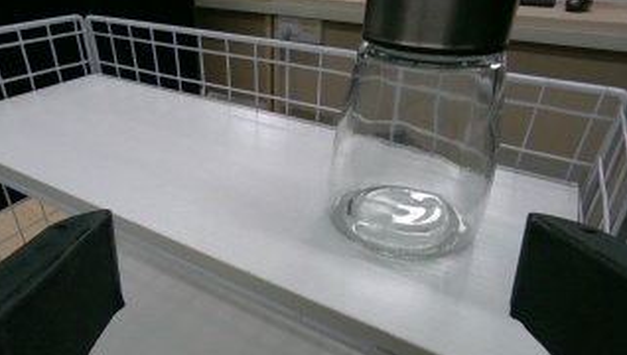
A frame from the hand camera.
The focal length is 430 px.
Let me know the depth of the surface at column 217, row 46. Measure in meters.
About 1.729 meters.
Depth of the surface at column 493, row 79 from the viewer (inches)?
About 6.0 inches.
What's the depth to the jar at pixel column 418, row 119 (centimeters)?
About 15.2 centimeters.
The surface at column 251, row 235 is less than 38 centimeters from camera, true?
Yes.
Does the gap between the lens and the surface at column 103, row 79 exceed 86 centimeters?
No.
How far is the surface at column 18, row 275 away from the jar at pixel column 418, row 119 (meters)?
About 0.126 meters.
